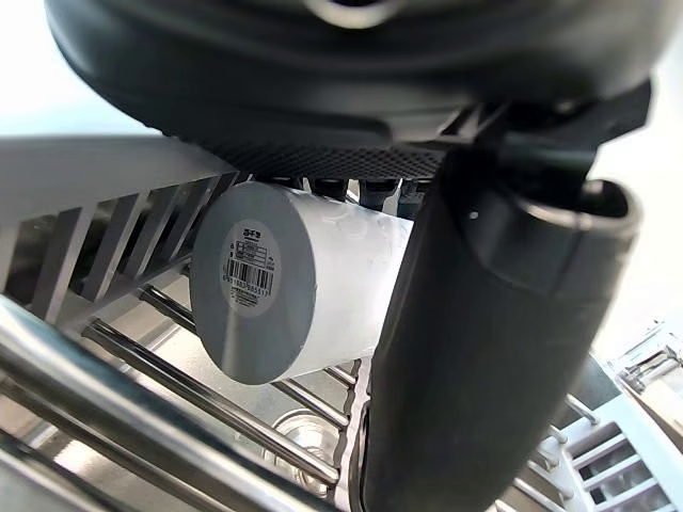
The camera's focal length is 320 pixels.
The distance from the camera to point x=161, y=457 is 5.5 centimeters.
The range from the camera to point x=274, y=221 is 8.5 centimeters.
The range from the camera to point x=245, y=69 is 4.5 centimeters.
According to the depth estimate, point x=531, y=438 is 5.2 centimeters from the camera.
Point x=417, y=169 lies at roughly 7.1 centimeters from the camera.
